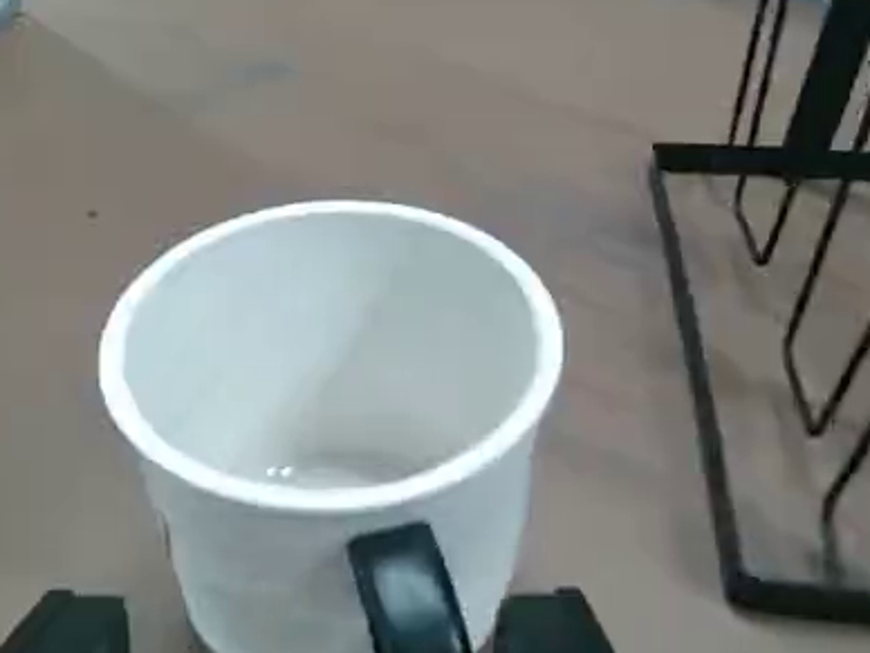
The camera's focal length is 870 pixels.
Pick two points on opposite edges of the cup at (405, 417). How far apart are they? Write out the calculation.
Real span ≈ 8.4 cm
Edges: (160, 515), (564, 355)
Span in pixels = √((564 − 160)² + (515 − 355)²) = 435 px
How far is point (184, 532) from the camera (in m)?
0.164
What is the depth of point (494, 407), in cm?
20.8
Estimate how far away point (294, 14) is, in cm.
54.3
